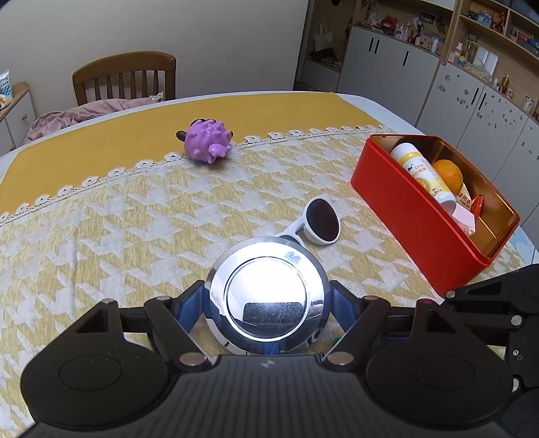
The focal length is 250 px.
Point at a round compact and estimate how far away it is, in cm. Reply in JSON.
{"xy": [268, 288], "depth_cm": 13.3}
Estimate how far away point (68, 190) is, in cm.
22.1
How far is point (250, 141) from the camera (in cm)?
31.4
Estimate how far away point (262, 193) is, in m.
0.253
